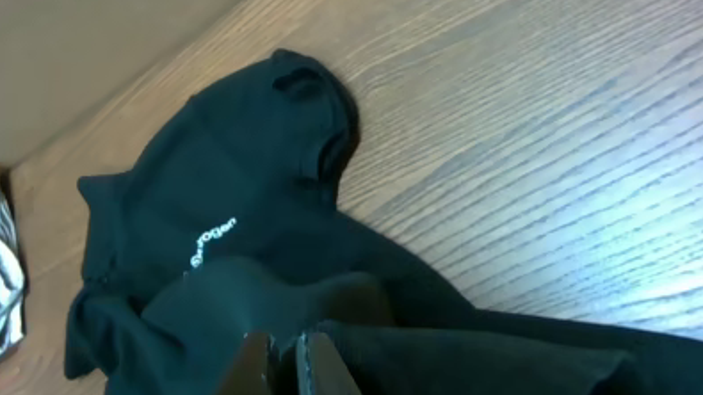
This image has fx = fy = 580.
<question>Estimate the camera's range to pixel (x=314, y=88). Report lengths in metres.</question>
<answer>0.477 metres.</answer>
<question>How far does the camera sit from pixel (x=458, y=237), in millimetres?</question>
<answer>408 millimetres.</answer>
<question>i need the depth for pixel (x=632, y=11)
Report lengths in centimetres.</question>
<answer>38.4 centimetres.</answer>
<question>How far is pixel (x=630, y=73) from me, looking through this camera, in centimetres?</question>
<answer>37.7 centimetres.</answer>
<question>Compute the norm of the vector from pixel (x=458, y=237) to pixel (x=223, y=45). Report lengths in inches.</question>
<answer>12.4 inches.</answer>
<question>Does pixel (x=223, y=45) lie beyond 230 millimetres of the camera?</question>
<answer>Yes.</answer>
